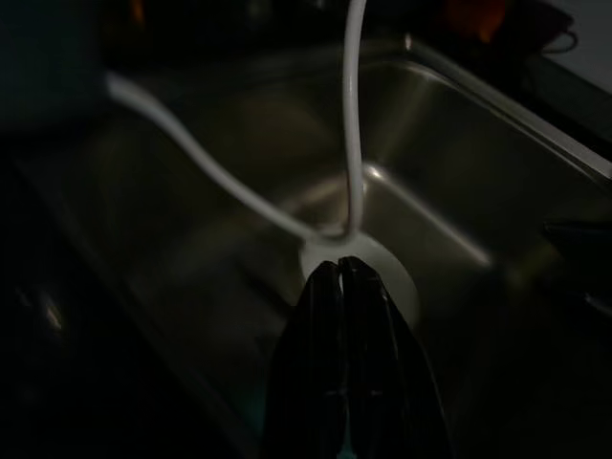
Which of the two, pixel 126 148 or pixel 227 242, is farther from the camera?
pixel 227 242

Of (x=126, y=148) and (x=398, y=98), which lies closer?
(x=126, y=148)

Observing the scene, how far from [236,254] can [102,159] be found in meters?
0.228

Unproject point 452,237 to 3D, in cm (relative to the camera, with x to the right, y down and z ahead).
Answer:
(21.6, 1.6, 58.4)

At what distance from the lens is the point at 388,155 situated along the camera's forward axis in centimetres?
59.1

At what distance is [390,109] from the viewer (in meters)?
0.545

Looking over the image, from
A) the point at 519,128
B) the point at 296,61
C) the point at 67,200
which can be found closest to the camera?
the point at 67,200

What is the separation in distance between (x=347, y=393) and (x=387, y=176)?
1.828 feet

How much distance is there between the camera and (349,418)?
0.068 metres

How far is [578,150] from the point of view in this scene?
1.593ft

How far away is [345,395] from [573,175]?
21.05 inches

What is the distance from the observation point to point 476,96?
52.4cm

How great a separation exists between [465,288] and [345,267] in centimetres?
48.9

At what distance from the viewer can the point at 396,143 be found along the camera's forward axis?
0.579 meters

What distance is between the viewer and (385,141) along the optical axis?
1.896 ft

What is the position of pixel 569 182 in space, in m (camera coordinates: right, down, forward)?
(0.328, -0.056, 0.487)

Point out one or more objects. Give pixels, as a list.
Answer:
- bowl (391, 278)

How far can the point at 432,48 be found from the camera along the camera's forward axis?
54.6cm
